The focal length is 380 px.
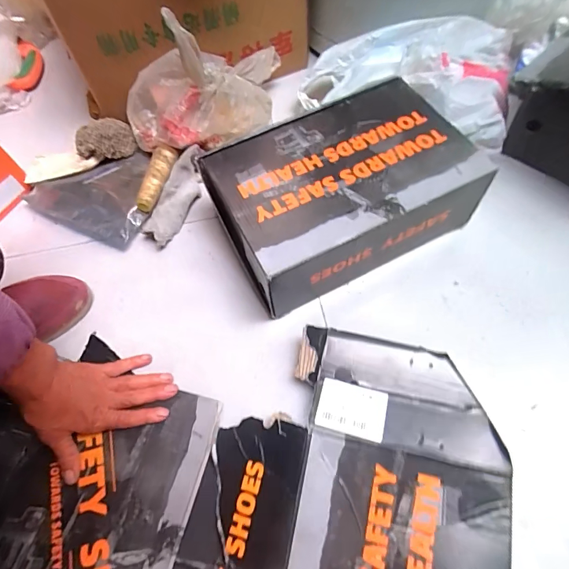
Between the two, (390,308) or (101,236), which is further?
(101,236)

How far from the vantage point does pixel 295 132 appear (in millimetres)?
514

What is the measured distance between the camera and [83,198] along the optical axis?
593 millimetres

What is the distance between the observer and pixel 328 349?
0.44m

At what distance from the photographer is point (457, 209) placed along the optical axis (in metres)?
0.51

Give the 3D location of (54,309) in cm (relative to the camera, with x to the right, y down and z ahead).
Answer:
(-30.3, 3.2, 50.1)

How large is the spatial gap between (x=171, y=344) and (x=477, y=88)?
579 millimetres

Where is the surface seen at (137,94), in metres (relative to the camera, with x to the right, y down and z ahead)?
(-0.238, -0.309, 0.619)

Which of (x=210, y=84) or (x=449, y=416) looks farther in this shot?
(x=210, y=84)

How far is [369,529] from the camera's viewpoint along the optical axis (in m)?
0.37

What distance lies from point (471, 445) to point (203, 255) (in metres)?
0.41

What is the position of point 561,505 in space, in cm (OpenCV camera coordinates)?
(29.1, 23.2, 40.0)

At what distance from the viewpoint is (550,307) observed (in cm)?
50.8

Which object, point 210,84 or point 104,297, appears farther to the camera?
point 210,84

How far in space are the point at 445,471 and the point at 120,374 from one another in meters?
0.38

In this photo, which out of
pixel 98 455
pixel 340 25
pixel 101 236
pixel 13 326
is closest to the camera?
pixel 13 326

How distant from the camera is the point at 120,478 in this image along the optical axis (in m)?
0.42

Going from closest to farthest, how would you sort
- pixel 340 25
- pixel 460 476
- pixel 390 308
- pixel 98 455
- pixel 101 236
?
pixel 460 476 → pixel 98 455 → pixel 390 308 → pixel 101 236 → pixel 340 25

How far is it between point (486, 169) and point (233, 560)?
0.52 meters

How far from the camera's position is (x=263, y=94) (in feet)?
2.10

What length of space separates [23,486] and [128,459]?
4.44 inches

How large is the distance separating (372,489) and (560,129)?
1.879ft

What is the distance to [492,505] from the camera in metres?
0.36
